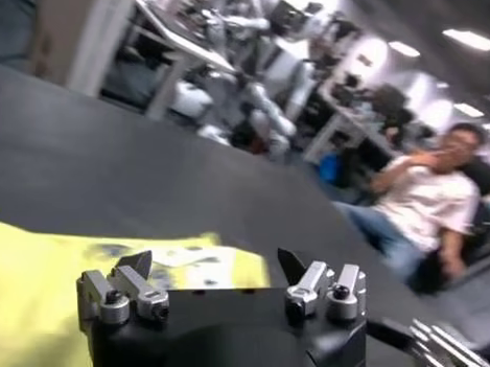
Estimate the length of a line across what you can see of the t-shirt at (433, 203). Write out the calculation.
True size ≈ 44.2 cm
Opposite edges: (406, 236), (459, 173)
Size in pixels = sqrt((459 - 406)^2 + (236 - 173)^2) = 82 px
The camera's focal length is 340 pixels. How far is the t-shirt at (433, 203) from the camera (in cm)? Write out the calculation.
Depth = focal length * true size / size in pixels = 340 * 44.2 / 82 = 183.3 cm
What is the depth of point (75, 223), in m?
0.35
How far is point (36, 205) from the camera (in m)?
0.34
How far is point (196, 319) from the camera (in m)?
0.15
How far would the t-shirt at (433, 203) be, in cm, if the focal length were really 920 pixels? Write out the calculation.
Depth = focal length * true size / size in pixels = 920 * 44.2 / 82 = 495.9 cm
